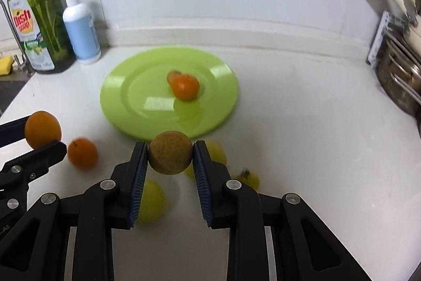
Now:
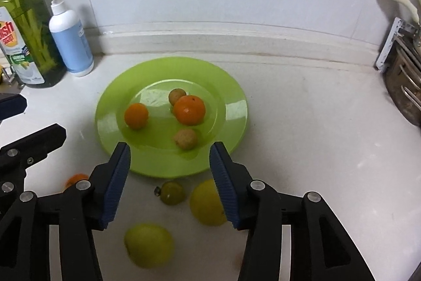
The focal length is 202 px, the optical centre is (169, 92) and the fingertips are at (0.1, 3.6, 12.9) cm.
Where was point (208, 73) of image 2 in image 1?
[203, 63]
